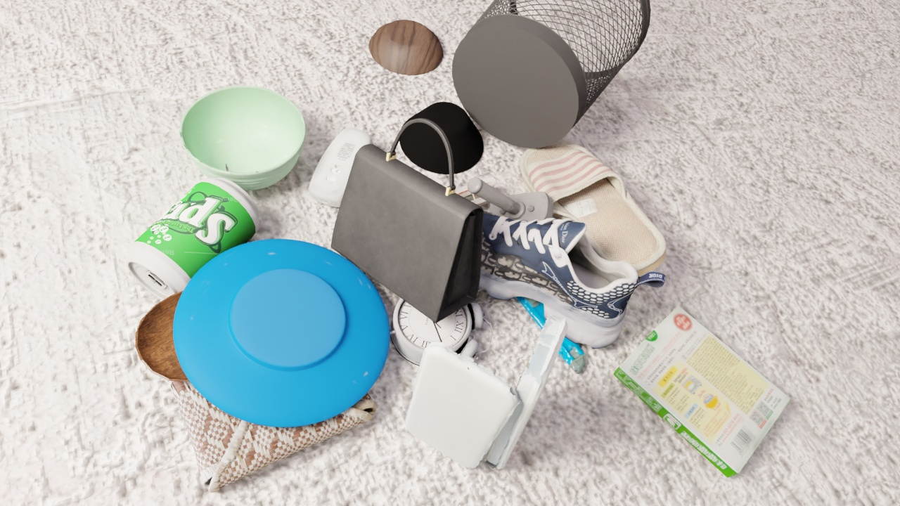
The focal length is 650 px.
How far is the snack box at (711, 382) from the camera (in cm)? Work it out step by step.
Edges: (645, 338), (762, 440)
Physical size across the line of sight ≈ 18.4 cm
Apparent size = √((762 - 645)² + (440 - 338)²) = 155 px
Depth = focal length · physical size / apparent size = 650 · 18.4 / 155 = 77.2 cm
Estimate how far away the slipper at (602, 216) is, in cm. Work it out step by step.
Edges: (529, 149), (659, 265)
Physical size across the line of sight ≈ 22.9 cm
Apparent size = √((659 - 529)² + (265 - 149)²) = 174 px
Depth = focal length · physical size / apparent size = 650 · 22.9 / 174 = 85.5 cm
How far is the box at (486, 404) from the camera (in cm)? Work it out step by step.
Edges: (550, 311), (485, 462)
Physical size across the line of sight ≈ 16.1 cm
Apparent size = √((550 - 485)² + (462 - 311)²) = 164 px
Depth = focal length · physical size / apparent size = 650 · 16.1 / 164 = 63.8 cm
